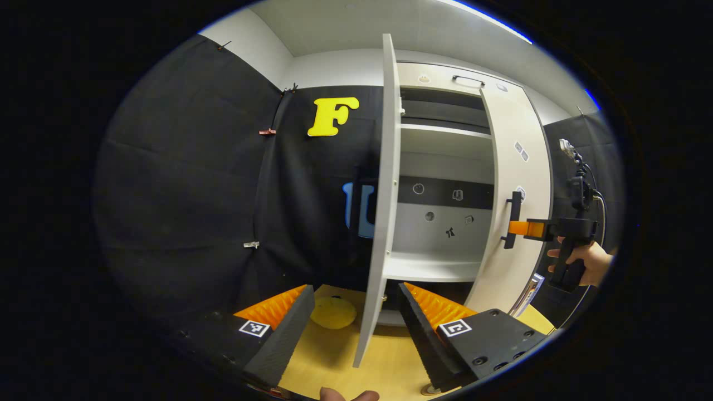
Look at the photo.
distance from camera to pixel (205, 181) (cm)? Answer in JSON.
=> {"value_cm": 51.3}
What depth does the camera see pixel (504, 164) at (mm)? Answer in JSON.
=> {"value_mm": 320}
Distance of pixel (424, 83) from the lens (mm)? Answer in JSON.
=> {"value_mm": 385}
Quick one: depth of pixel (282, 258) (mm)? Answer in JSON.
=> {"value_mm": 891}
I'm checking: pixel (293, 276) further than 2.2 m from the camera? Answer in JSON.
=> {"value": false}
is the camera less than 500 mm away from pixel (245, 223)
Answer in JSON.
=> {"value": false}
